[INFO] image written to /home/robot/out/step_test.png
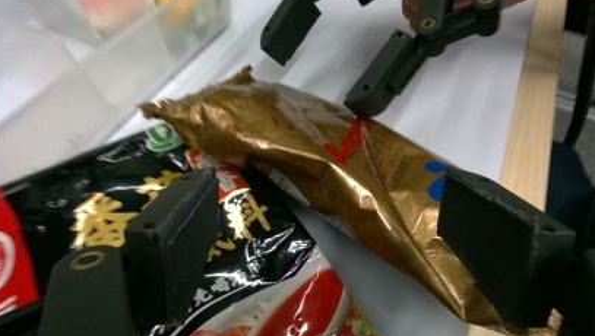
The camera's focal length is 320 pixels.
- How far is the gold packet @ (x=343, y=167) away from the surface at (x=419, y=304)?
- roughly 0.083 metres
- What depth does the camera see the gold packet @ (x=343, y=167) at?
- Estimated at 0.119 metres.
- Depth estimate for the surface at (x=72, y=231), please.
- It's about 0.124 metres away.
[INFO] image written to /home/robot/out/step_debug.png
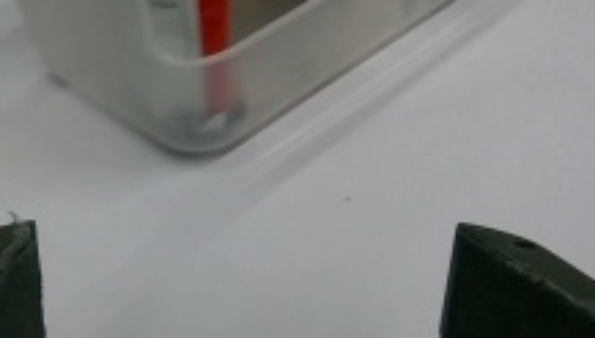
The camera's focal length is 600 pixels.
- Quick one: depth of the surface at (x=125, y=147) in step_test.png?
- The depth is 0.145 metres.
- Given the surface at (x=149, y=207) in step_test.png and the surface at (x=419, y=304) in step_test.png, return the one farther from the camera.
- That's the surface at (x=419, y=304) in step_test.png.
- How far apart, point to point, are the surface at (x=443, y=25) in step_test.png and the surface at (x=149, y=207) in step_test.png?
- About 0.135 metres, straight-line.
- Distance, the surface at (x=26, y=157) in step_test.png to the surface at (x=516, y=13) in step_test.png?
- ~0.380 metres
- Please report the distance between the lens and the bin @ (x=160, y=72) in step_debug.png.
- It's roughly 0.227 metres from the lens.
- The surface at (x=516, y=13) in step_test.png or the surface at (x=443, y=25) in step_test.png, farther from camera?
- The surface at (x=516, y=13) in step_test.png lies farther out.
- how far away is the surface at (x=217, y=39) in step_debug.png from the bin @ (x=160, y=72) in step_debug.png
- Straight line: 0.025 metres.
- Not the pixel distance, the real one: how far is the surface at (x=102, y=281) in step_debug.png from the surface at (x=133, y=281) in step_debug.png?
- Close to 0.011 metres.
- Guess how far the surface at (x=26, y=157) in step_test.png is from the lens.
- 0.148 metres, roughly.
